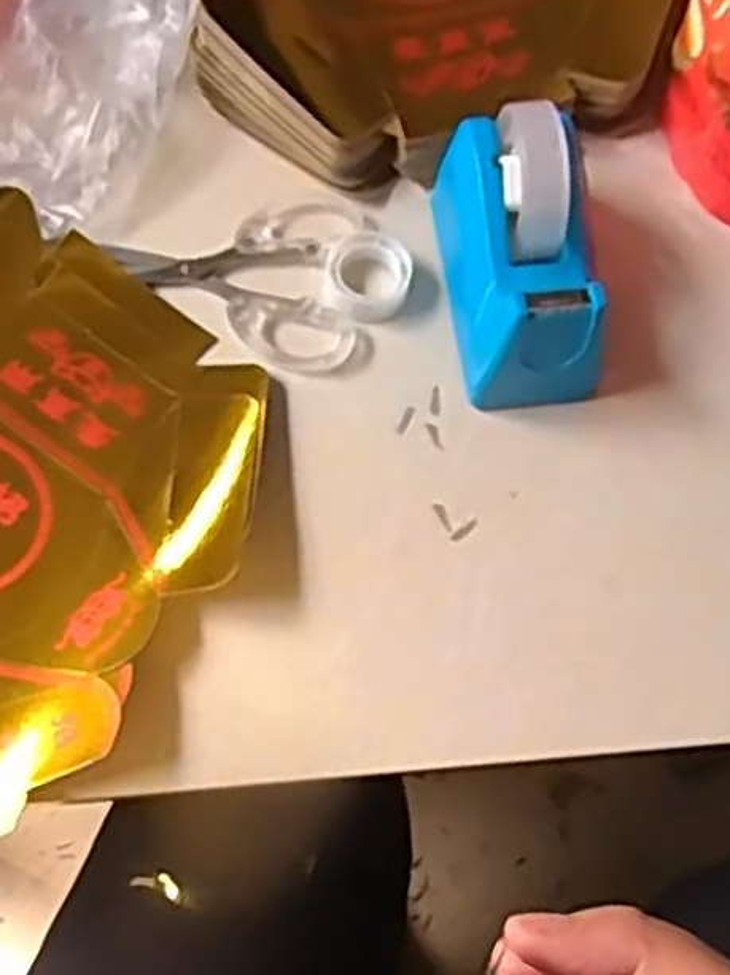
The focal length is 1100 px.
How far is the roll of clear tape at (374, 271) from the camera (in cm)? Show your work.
Edge pixels: (368, 229), (368, 326)
Actual size ≈ 4.1 cm
Apparent size = 326 − 229 = 97 px
Depth = focal length × actual size / apparent size = 1100 × 4.1 / 97 = 46.5 cm
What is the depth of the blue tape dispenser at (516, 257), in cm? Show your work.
Edge pixels: (508, 104), (563, 404)
Actual size ≈ 12.2 cm
Apparent size = √((563 − 508)² + (404 − 104)²) = 305 px
Depth = focal length × actual size / apparent size = 1100 × 12.2 / 305 = 44.0 cm
